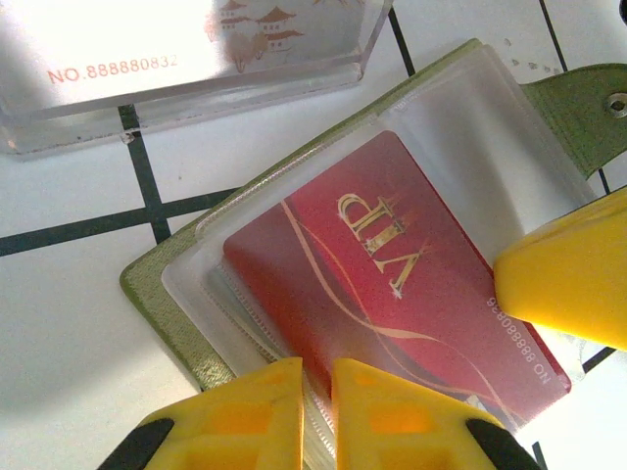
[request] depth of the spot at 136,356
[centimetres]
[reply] Looks like 9.0 centimetres.
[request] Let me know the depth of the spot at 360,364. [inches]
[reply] Its depth is about 3.4 inches.
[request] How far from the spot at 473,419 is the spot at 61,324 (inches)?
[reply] ~3.4 inches
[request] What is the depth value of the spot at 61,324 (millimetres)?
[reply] Close to 85 millimetres.
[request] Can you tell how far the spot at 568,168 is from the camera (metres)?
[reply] It's 0.165 metres away.
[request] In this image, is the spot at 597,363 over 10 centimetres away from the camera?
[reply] Yes.
